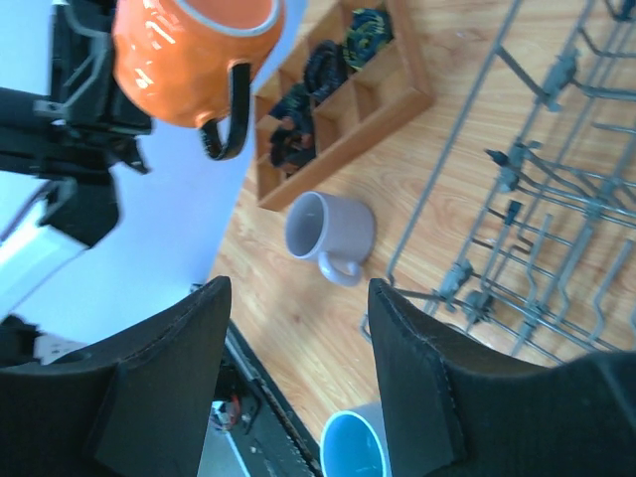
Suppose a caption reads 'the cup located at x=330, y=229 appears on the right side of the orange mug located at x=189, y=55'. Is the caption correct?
yes

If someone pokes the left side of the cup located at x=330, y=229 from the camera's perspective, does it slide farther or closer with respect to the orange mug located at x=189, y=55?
farther

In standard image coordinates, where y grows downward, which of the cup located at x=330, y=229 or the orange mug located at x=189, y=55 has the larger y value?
the cup

